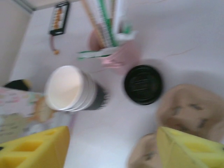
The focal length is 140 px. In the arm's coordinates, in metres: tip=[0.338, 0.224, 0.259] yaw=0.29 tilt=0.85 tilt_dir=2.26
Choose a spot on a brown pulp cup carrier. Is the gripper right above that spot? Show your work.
Brown pulp cup carrier: pixel (189, 108)
Going straight down, the gripper lands at: (157, 128)
Offset right in the picture ~ 0.067 m
Offset up in the picture ~ 0.039 m
Picture right, in the arm's axes = (cos(yaw), sin(yaw)) = (cos(0.29), sin(0.29)) = (0.958, 0.286)
Picture up, in the arm's axes = (-sin(yaw), cos(yaw)) = (-0.286, 0.958)
Move = offset right * picture right + offset up * picture up = 0.067 * (0.958, 0.286) + 0.039 * (-0.286, 0.958) = (0.053, 0.057) m
Target = tip + move = (0.338, 0.224) + (0.053, 0.057) = (0.391, 0.281) m
Length of the move = sqrt(0.053**2 + 0.057**2) = 0.078 m
Lined up (within 0.02 m)? 0.078 >= 0.02, so no
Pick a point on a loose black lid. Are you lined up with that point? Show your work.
Loose black lid: pixel (143, 84)
Going straight down, the gripper lands at: (157, 128)
Offset right in the picture ~ -0.020 m
Offset up in the picture ~ 0.100 m
Picture right, in the arm's axes = (cos(yaw), sin(yaw)) = (cos(0.29), sin(0.29)) = (0.958, 0.286)
Picture up, in the arm's axes = (-sin(yaw), cos(yaw)) = (-0.286, 0.958)
Move = offset right * picture right + offset up * picture up = -0.020 * (0.958, 0.286) + 0.100 * (-0.286, 0.958) = (-0.048, 0.090) m
Target = tip + move = (0.338, 0.224) + (-0.048, 0.090) = (0.290, 0.314) m
Length of the move = sqrt((-0.048)**2 + 0.090**2) = 0.102 m
Lined up (within 0.02 m)? 0.102 >= 0.02, so no
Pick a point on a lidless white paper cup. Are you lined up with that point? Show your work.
Lidless white paper cup: pixel (70, 88)
Going straight down, the gripper lands at: (157, 128)
Offset right in the picture ~ -0.147 m
Offset up in the picture ~ 0.078 m
Picture right, in the arm's axes = (cos(yaw), sin(yaw)) = (cos(0.29), sin(0.29)) = (0.958, 0.286)
Picture up, in the arm's axes = (-sin(yaw), cos(yaw)) = (-0.286, 0.958)
Move = offset right * picture right + offset up * picture up = -0.147 * (0.958, 0.286) + 0.078 * (-0.286, 0.958) = (-0.163, 0.033) m
Target = tip + move = (0.338, 0.224) + (-0.163, 0.033) = (0.175, 0.257) m
Length of the move = sqrt((-0.163)**2 + 0.033**2) = 0.166 m
Lined up (within 0.02 m)? 0.166 >= 0.02, so no
